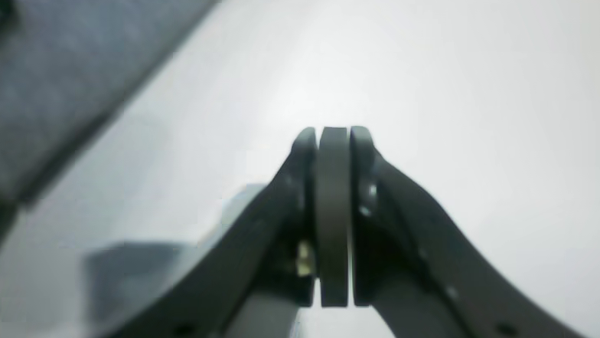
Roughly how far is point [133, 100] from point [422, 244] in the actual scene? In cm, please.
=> roughly 13.2 cm
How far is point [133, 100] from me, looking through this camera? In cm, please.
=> Around 16.7 cm.
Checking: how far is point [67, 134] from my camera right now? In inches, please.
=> I'd say 6.2 in.
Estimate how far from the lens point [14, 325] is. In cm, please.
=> Roughly 16.5 cm.
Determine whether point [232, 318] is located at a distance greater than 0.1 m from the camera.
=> no
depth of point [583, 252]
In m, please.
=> Somewhere near 0.192 m.
